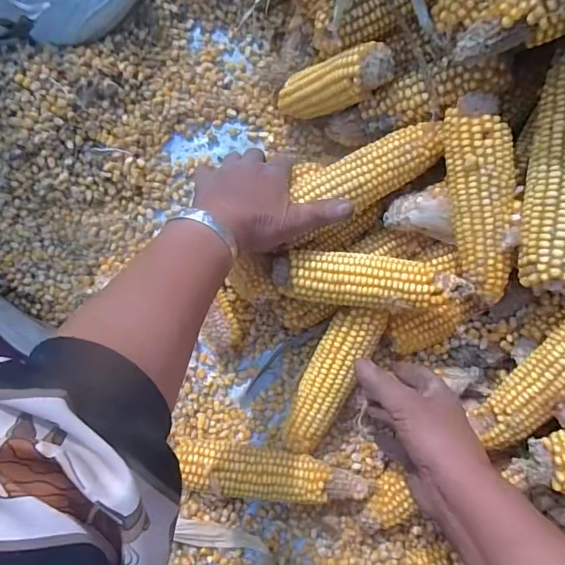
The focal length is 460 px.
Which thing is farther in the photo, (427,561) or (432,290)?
(427,561)

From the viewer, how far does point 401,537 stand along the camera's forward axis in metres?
0.46

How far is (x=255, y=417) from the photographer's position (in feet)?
1.60

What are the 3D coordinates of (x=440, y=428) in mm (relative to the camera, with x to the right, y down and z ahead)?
(111, 103, 321)

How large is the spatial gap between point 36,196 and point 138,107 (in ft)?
0.48

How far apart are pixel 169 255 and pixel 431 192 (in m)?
0.25

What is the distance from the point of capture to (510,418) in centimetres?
37.8

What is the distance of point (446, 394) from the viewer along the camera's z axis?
364mm

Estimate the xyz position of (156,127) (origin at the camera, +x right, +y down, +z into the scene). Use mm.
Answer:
(-141, -173, 515)

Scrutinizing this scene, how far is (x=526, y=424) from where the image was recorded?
1.230ft

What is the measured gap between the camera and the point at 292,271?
15.77 inches

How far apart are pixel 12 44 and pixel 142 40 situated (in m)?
0.13

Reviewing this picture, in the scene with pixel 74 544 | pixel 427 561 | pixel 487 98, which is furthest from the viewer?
pixel 427 561

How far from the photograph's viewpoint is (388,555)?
17.88 inches

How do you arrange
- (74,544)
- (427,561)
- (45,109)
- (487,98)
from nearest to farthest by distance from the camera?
(74,544) → (487,98) → (427,561) → (45,109)

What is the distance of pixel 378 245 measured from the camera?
0.45m

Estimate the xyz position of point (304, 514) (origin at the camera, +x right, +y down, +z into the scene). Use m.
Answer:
(0.023, 0.240, 0.470)

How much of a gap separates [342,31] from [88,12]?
0.890ft

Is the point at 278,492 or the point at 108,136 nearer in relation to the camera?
the point at 278,492

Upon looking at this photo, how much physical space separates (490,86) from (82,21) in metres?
0.41

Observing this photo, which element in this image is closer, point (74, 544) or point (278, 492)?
point (74, 544)

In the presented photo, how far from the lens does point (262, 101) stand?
50.4 cm

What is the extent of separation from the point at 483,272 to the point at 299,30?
302mm
